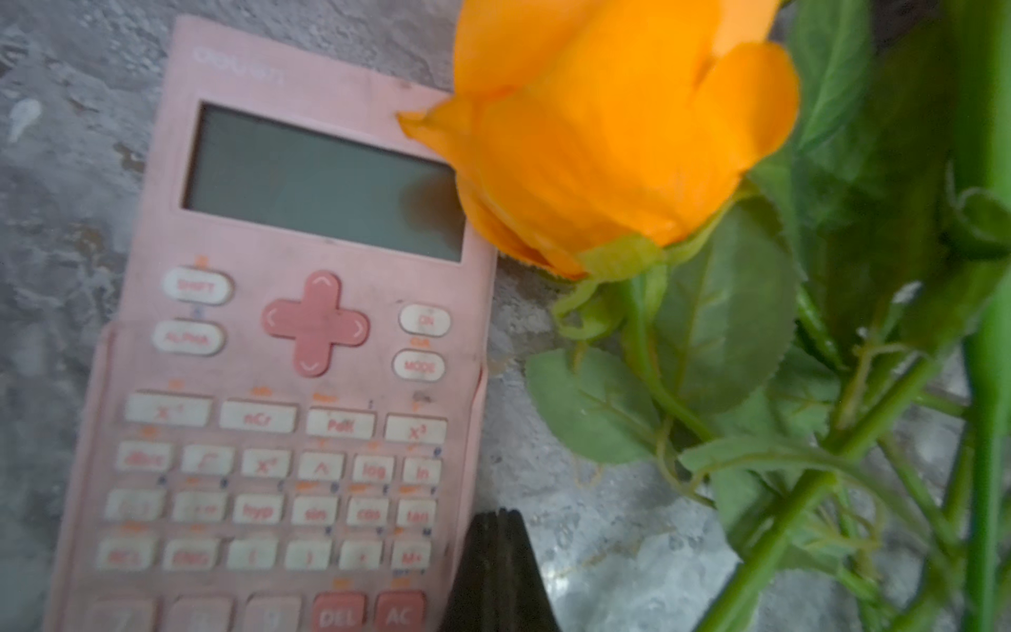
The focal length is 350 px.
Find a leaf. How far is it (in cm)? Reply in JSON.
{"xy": [591, 398], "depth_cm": 10.1}
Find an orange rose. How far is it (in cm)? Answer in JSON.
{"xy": [608, 119], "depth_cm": 5.4}
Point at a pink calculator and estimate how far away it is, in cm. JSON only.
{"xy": [271, 492], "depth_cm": 7.3}
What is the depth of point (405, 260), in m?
0.085
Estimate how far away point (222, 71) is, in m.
0.078
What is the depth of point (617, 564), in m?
0.110
